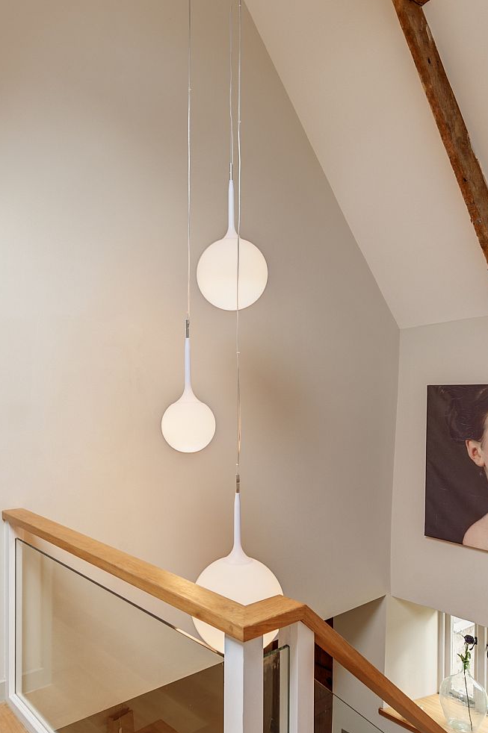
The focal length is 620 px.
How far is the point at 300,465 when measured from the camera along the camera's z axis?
14.3 feet

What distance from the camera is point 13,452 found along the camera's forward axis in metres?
2.78

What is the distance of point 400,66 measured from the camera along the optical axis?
146 inches

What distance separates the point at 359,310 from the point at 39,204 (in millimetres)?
2692

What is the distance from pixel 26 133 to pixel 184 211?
0.98m

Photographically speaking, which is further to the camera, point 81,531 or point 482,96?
point 482,96

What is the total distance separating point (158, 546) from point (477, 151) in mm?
3017

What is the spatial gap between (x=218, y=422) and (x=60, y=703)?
5.82ft

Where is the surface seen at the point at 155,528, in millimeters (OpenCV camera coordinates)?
(-503, 907, 3400)

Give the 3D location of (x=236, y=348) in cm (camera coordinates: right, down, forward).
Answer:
(-6, -11, 384)

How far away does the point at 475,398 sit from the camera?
15.2 ft

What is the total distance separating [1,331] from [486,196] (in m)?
2.94

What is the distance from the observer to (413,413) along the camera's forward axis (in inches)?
200

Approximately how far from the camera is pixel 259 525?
4083mm

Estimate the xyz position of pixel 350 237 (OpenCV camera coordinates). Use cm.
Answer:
(79, -98, 476)

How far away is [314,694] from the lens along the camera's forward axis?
5.50 feet

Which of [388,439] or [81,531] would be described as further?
[388,439]

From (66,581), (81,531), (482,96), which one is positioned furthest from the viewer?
(482,96)

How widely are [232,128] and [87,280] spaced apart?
1.46 metres

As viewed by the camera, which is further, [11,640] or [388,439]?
[388,439]

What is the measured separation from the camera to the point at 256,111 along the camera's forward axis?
4.00 m

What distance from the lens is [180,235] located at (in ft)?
11.4

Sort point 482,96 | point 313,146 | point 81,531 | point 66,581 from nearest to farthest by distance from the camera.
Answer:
point 66,581
point 81,531
point 482,96
point 313,146
